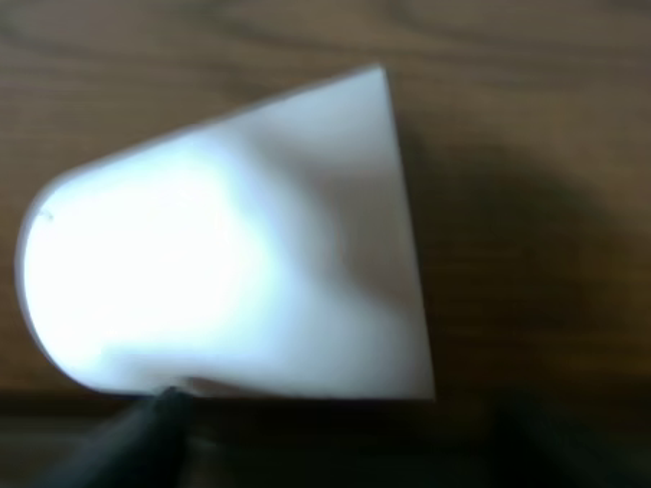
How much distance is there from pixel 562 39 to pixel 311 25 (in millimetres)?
110

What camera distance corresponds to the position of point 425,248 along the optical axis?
0.152m

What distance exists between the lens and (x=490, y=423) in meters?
0.123

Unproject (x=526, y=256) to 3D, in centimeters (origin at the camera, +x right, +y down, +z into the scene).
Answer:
(6.4, 0.4, 14.7)

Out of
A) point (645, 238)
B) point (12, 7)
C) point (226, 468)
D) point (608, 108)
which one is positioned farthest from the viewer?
point (12, 7)

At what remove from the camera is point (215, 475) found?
0.123 m

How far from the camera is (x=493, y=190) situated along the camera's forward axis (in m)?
0.161

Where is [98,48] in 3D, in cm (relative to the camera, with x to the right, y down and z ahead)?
(-10.7, -9.3, 22.3)

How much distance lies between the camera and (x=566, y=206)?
0.509 ft

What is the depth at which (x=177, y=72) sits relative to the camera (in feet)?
0.682

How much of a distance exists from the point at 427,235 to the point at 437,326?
3.2 centimetres

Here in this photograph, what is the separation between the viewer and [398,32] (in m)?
0.208

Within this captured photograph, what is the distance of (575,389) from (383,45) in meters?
0.155

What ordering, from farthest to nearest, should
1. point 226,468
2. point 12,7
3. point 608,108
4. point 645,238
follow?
point 12,7 → point 608,108 → point 645,238 → point 226,468

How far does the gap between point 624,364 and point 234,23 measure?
21.0cm

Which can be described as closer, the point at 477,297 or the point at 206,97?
the point at 477,297

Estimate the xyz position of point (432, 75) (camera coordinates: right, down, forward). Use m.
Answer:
(0.044, -0.069, 0.192)

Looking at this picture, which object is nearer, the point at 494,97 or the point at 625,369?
the point at 625,369

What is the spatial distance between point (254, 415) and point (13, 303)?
9.3 cm

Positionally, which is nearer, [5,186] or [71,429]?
[71,429]

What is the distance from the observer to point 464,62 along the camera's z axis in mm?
194

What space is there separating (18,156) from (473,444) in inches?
7.82

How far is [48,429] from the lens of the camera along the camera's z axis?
0.424 feet
